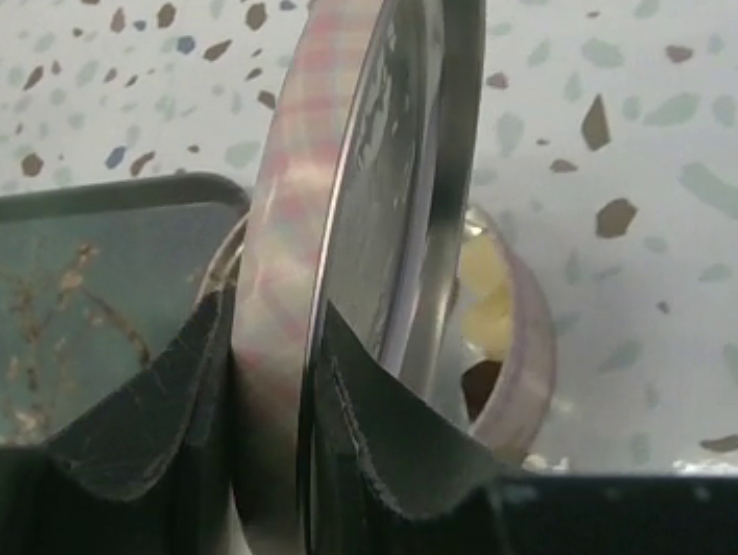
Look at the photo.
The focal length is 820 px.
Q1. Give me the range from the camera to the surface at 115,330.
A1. about 432 mm

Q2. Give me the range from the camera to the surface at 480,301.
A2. about 303 mm

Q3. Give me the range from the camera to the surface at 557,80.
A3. about 382 mm

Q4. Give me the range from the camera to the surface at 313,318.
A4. about 111 mm

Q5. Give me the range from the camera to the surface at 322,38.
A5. about 118 mm

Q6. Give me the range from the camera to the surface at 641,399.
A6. about 330 mm

